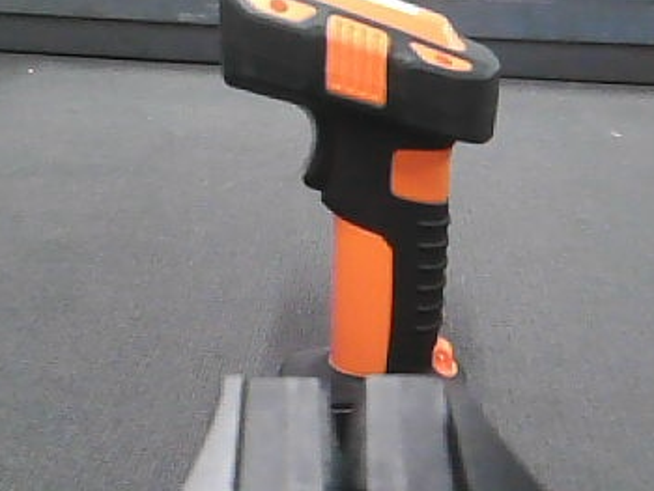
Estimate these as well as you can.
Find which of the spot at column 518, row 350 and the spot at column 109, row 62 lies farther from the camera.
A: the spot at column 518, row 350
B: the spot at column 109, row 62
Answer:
B
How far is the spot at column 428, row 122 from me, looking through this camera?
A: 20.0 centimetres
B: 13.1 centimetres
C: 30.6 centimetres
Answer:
C
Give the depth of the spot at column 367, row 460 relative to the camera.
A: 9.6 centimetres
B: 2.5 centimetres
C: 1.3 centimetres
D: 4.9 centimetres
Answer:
A
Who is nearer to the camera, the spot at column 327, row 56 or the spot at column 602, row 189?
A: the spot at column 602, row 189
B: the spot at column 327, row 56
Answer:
B
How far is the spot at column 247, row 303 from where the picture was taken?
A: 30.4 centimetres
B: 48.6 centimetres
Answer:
B
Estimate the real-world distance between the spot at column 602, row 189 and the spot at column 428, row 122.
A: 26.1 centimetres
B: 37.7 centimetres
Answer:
B
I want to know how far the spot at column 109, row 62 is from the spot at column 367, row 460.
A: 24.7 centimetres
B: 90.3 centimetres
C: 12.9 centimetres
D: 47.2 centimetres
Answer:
B
